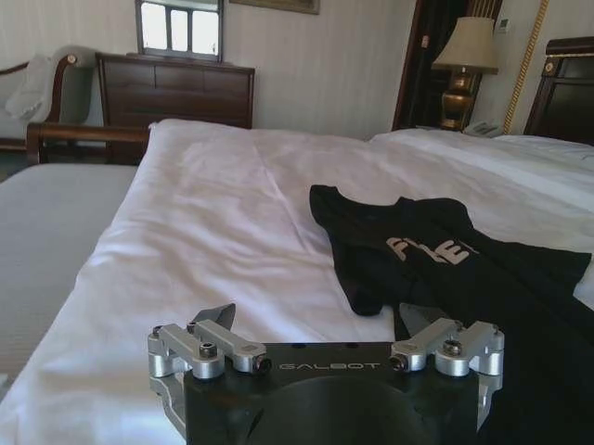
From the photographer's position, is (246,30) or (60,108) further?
(246,30)

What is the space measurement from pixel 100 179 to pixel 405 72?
317.6cm

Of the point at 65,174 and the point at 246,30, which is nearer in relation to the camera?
the point at 65,174

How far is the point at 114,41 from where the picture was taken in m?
2.998

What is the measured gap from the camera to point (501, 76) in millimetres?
2449

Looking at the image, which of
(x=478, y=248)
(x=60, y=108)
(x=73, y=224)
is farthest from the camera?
(x=60, y=108)

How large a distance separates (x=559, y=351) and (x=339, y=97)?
3.550 m

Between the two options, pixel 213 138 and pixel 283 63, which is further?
pixel 283 63

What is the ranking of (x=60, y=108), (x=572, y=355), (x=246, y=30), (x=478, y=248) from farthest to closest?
1. (x=246, y=30)
2. (x=60, y=108)
3. (x=478, y=248)
4. (x=572, y=355)

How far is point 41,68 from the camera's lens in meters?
2.670

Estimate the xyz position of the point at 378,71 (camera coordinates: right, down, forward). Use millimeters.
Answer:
(798, -1552, 3614)

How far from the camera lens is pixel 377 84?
3.665 meters

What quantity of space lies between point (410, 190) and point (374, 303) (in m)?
0.581

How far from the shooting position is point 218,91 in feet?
9.528

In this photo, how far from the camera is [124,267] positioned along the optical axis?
1.486 feet

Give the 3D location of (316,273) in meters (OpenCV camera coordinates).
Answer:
(0.024, 0.060, 0.479)

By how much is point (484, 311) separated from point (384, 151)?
1.030 meters

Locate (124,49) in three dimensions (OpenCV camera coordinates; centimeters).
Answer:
(-144.8, -149.6, 303.8)

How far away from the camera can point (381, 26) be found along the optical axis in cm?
345.4

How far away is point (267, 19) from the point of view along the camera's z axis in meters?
3.203

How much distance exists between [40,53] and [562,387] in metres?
3.788

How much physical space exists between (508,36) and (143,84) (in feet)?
8.506

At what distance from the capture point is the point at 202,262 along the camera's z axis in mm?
483
